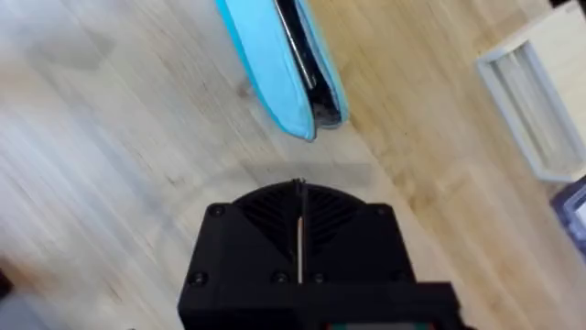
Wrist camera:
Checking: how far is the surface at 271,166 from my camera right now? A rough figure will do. 40 cm
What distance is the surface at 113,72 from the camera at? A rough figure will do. 37 cm
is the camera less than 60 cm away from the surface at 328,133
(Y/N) Y
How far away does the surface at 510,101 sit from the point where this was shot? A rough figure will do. 43 cm
